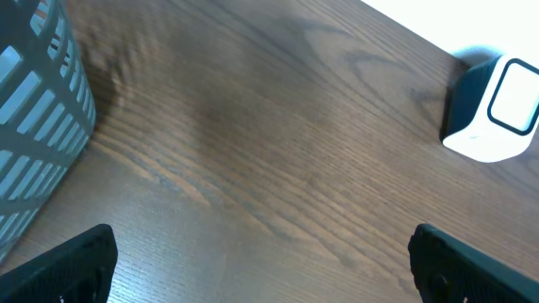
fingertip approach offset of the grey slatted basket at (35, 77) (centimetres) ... 8.9
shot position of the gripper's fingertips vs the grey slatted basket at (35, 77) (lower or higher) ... lower
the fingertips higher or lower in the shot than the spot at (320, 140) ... lower
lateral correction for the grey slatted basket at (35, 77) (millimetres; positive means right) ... -121
